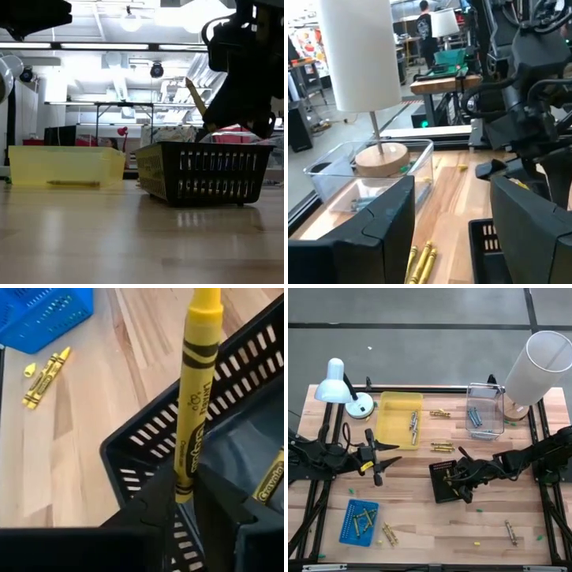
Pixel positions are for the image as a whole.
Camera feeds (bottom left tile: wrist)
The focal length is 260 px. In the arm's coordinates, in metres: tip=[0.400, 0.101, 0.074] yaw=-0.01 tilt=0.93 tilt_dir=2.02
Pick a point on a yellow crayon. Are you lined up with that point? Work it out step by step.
Yellow crayon: pixel (191, 390)
Spot straight below the gripper: (239, 500)
Error right in the picture ≈ 0.021 m (measured in the arm's xy plane; from this camera angle, the point appears left of the landing spot)
Error up in the picture ≈ 0.012 m
Picture right, in the arm's axes = (cos(yaw), sin(yaw)) = (cos(-0.01), sin(-0.01)) = (1.000, -0.010)
Picture up, in the arm's axes = (-sin(yaw), cos(yaw)) = (0.010, 1.000)
Move = error right * picture right + error up * picture up = 0.021 * (1.000, -0.010) + 0.012 * (0.010, 1.000) = (0.021, 0.012) m
New position = tip + move = (0.400, 0.101) + (0.021, 0.012) = (0.421, 0.113) m
Distance to move = sqrt(0.021^2 + 0.012^2) = 0.024 m
Lined up (within 0.02 m)? 0.024 >= 0.02, so no
